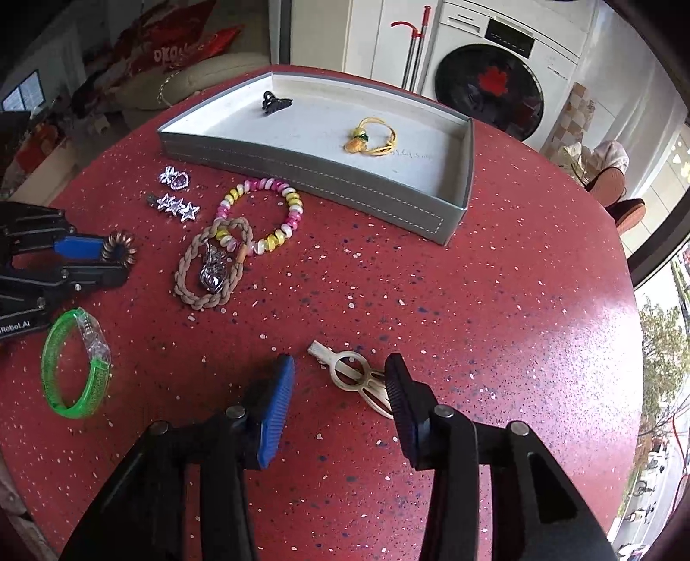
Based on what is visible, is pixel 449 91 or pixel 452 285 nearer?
pixel 452 285

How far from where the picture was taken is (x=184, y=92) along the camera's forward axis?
2.151 feet

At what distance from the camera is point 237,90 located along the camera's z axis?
248mm

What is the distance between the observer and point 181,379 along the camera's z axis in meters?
0.119

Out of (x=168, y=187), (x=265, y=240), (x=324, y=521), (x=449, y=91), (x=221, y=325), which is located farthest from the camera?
(x=449, y=91)

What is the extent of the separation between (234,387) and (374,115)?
12.42 inches

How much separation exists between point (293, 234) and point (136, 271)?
0.118 m

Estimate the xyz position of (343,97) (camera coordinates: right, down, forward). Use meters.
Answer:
(0.008, -0.262, 0.283)

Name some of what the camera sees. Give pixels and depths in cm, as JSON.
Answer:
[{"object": "cream flat plastic hair clip", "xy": [358, 376], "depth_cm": 12.9}]

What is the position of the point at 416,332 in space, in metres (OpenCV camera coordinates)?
(0.044, 0.021, 0.144)

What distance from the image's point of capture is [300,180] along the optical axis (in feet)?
0.588

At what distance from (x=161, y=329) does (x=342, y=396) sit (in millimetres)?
110

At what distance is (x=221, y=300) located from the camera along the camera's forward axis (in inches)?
5.42

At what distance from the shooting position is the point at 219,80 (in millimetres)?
705

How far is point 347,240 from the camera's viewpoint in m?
0.171

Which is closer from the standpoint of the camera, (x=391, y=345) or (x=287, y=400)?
(x=287, y=400)

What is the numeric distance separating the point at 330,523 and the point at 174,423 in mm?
93

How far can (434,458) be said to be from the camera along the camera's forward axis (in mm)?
64
